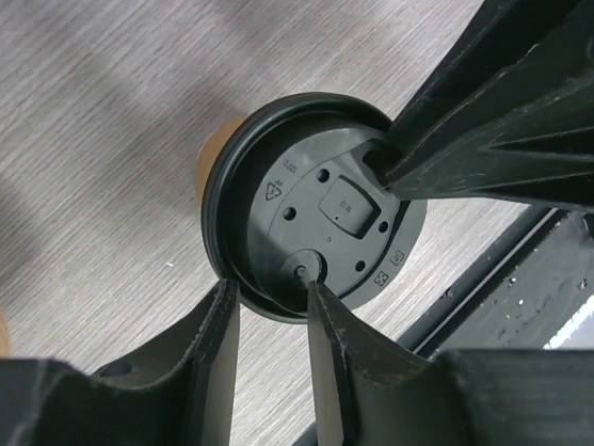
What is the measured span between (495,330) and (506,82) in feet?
1.07

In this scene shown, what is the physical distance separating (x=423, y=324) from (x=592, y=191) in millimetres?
243

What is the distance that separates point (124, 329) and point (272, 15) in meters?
0.19

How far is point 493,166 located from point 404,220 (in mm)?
40

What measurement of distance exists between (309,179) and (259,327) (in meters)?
0.16

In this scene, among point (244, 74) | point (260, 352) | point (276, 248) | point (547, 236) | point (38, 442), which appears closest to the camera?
point (38, 442)

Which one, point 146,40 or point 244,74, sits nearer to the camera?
point 146,40

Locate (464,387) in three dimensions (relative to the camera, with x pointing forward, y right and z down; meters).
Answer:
(0.033, 0.013, 0.013)

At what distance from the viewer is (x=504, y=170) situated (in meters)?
0.13

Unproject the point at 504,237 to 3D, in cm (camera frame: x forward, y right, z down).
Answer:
(35.5, 17.4, 1.2)

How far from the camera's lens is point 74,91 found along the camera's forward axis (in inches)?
7.51

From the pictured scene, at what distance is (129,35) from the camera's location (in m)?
0.19

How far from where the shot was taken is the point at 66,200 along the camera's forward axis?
201mm

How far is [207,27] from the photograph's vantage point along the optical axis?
0.682 ft

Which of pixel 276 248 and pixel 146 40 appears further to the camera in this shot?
pixel 146 40

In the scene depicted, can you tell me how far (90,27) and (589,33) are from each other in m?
0.19

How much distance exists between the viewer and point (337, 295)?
6.23 inches

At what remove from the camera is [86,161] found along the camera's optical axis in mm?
201

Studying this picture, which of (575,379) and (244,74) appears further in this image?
(244,74)

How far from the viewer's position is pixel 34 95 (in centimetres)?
18.5

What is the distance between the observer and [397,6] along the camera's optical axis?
24.8cm

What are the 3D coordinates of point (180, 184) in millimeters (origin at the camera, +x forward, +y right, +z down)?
(223, -62, -21)

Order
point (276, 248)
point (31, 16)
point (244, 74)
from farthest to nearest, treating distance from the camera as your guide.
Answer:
point (244, 74), point (31, 16), point (276, 248)
